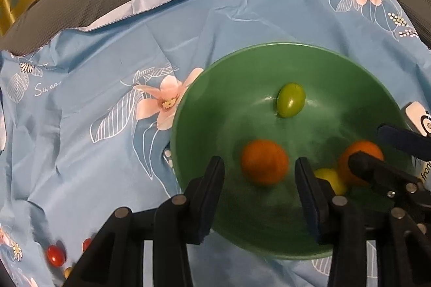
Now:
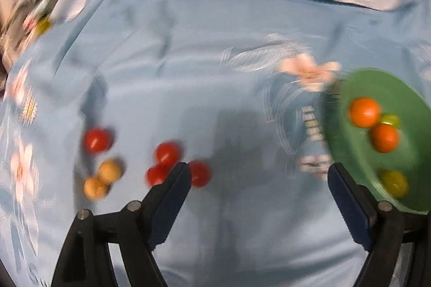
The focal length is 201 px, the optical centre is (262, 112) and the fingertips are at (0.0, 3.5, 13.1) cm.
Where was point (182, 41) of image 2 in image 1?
[68, 132]
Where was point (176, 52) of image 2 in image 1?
[63, 150]
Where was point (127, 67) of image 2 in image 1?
[41, 185]
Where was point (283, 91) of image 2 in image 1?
[145, 143]
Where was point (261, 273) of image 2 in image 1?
out of view
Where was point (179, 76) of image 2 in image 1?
[73, 171]
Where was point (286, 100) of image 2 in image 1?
[150, 151]
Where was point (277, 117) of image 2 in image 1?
[153, 172]
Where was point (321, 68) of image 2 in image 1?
[183, 86]
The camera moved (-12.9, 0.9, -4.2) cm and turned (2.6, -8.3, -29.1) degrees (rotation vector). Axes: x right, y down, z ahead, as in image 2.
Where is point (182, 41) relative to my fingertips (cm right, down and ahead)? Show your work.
In image 1: (68, 132)
Lens distortion: too large to triangulate
Depth ≈ 28.4 cm
Right of the camera ≈ -12.5 cm
Down from the camera ≈ -11.1 cm
From the fingertips = (right, down, depth) - fingertips = (-12.5, -11.1, 28.4) - (0.0, 3.5, 13.1) = (-12.5, -14.6, 15.3) cm
Would the fingertips close on that exact spot? no
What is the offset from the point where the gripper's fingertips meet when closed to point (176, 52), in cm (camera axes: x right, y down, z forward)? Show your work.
In image 1: (63, 150)
Lens distortion: too large to triangulate
Depth ≈ 24.8 cm
Right of the camera ≈ -11.7 cm
Down from the camera ≈ -8.2 cm
From the fingertips = (right, down, depth) - fingertips = (-11.7, -8.2, 24.8) - (0.0, 3.5, 13.1) = (-11.7, -11.7, 11.7) cm
Would the fingertips close on that exact spot? no
